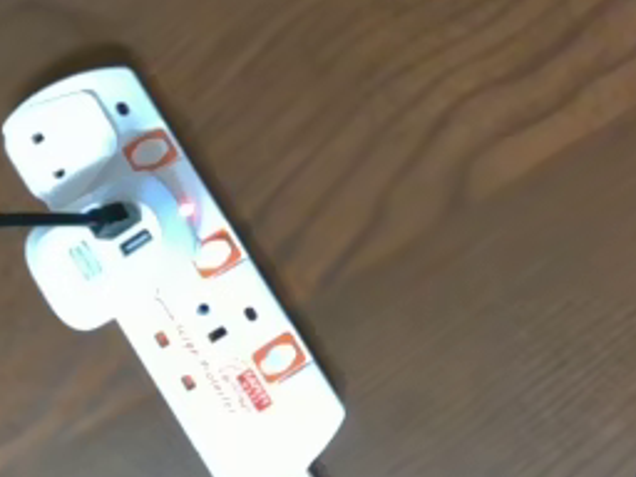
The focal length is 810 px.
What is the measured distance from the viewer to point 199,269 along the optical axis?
14.08 inches

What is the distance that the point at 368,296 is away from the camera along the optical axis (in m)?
0.39

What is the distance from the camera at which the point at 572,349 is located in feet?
1.27

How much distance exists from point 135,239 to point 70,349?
0.09 meters

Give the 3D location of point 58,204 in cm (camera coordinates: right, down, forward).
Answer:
(-11.6, -1.5, 34.8)

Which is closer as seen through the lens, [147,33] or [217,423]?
[217,423]

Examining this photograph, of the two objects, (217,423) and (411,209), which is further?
(411,209)

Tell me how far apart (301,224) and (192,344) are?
7.8cm

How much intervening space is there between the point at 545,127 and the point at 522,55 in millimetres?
35

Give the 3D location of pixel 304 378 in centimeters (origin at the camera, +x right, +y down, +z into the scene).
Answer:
(-0.7, 6.2, 36.0)

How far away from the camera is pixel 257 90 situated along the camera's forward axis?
38.8 centimetres

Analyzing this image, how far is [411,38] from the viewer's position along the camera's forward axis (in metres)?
0.40

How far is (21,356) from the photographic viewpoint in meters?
0.37

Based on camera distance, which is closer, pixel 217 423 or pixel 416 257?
pixel 217 423

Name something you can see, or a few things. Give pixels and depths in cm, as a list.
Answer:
- socket (185,316): 35.5 cm
- charger (73,277): 32.0 cm

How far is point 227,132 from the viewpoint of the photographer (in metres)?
0.39

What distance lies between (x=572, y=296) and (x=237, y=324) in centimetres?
15.4

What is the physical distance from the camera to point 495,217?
391mm
